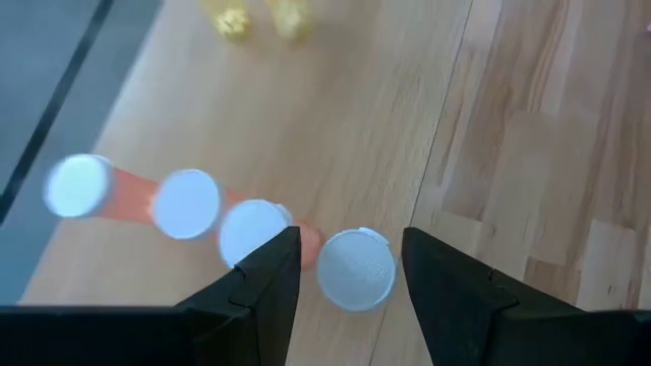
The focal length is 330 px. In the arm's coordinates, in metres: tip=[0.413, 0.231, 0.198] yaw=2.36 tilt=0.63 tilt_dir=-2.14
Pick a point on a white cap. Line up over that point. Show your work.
White cap: pixel (356, 263)
Going straight down, the gripper lands at: (358, 243)
Offset right in the image ≈ -0.001 m
Offset up in the image ≈ -0.007 m
Image right, in the arm's axes = (cos(yaw), sin(yaw)) = (cos(2.36), sin(2.36)) = (-0.710, 0.704)
Image up, in the arm's axes = (-sin(yaw), cos(yaw)) = (-0.704, -0.710)
Move = offset right · image right + offset up · image up = -0.001 · (-0.710, 0.704) + (-0.007) · (-0.704, -0.710) = (0.006, 0.004) m
Target = tip + move = (0.413, 0.231) + (0.006, 0.004) = (0.419, 0.235) m
Distance to move = √(0.006² + 0.004²) = 0.007 m
Already lined up (within 0.02 m)? 0.007 < 0.02, so yes
